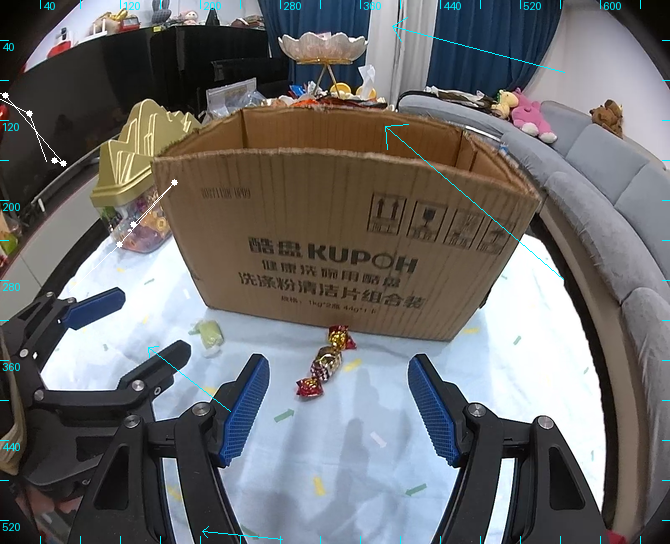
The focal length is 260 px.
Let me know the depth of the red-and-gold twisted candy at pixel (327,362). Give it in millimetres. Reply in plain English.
Looks like 181mm.
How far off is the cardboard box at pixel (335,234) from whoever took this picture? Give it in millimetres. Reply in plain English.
139mm, roughly.
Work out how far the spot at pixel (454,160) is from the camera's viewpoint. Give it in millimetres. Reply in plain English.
218mm, roughly.
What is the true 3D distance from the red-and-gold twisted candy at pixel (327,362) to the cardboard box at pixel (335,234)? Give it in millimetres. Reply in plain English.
roughly 93mm
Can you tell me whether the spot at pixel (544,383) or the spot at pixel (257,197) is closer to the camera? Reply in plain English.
The spot at pixel (257,197) is nearer the lens.
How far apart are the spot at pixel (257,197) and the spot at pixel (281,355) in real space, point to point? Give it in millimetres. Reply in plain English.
Looks like 126mm.
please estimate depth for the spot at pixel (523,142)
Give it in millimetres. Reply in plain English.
Depth: 1050mm.
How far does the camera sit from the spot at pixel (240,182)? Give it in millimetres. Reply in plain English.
That's 119mm.
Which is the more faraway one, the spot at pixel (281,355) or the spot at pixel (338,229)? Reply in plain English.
Probably the spot at pixel (281,355).
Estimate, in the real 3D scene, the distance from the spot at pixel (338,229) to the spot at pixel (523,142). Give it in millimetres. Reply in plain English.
That's roughly 1644mm.
